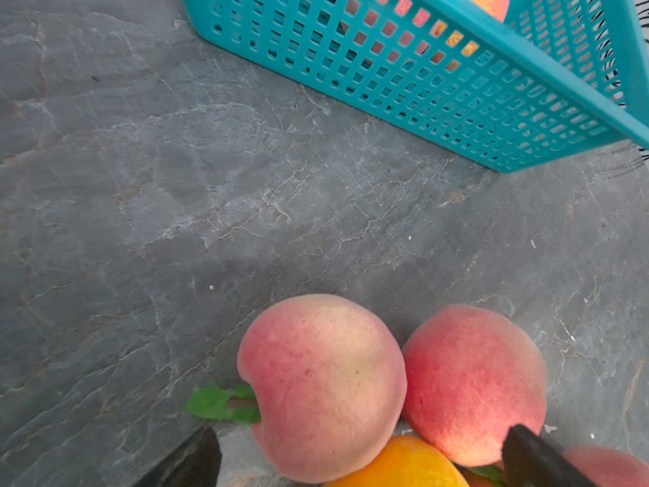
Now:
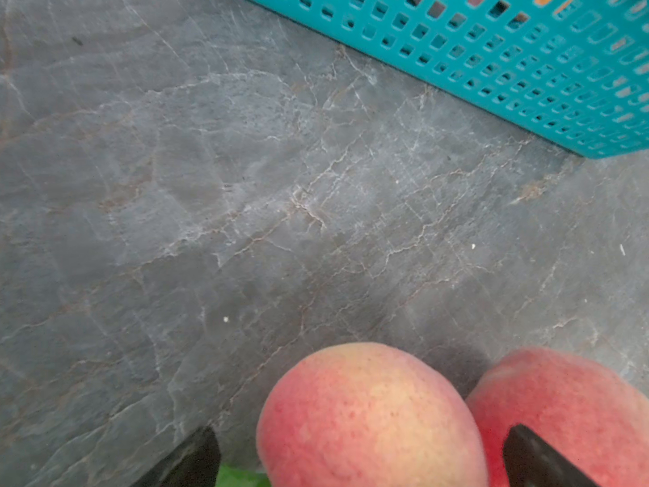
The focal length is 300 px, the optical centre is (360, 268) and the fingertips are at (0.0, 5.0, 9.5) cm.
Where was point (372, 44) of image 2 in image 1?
[324, 85]
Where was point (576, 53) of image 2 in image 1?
[467, 95]
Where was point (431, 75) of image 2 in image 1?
[371, 108]
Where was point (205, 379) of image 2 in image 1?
[195, 332]
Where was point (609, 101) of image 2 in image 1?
[500, 128]
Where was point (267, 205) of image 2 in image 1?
[243, 202]
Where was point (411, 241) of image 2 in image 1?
[359, 232]
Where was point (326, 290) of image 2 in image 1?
[291, 268]
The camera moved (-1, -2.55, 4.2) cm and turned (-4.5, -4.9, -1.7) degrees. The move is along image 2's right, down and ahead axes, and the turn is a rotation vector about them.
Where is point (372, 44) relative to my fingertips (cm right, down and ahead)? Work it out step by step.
Same point in image 1: (324, 85)
Lens distortion: small
With the camera's turn undone = (324, 85) rotated by (4.5, 4.9, 1.7) degrees = (355, 52)
Parallax in x = 355 - 372 = -17 px
Pixels from centre = 355 - 360 = -5 px
Depth = (focal length · move right - pixels from centre · move ahead) / parallax = (300 · (-1) - (-5) · 4.2) / (-17) = (-300 - (-21)) / (-17) = -279 / (-17) = 16.4 cm
Right of the camera ≈ 0.6 cm
Down from the camera ≈ -11.5 cm
From the fingertips = (right, down, depth) - fingertips = (0.6, -11.5, 16.4) - (0.0, 5.0, 9.5) = (0.6, -16.5, 6.9) cm
Between the fingers? no
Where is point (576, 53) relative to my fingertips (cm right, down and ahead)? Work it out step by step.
Same point in image 1: (467, 95)
Lens distortion: small
With the camera's turn undone = (467, 95) rotated by (4.5, 4.9, 1.7) degrees = (509, 59)
Parallax in x = 509 - 576 = -67 px
Pixels from centre = 509 - 360 = 149 px
Depth = (focal length · move right - pixels from centre · move ahead) / parallax = (300 · (-1) - 149 · 4.2) / (-67) = (-300 - 625.8) / (-67) = -925.8 / (-67) = 13.8 cm
Right of the camera ≈ 10.0 cm
Down from the camera ≈ -9.3 cm
From the fingertips = (right, down, depth) - fingertips = (10.0, -9.3, 13.8) - (0.0, 5.0, 9.5) = (10.0, -14.3, 4.3) cm
Between the fingers? no
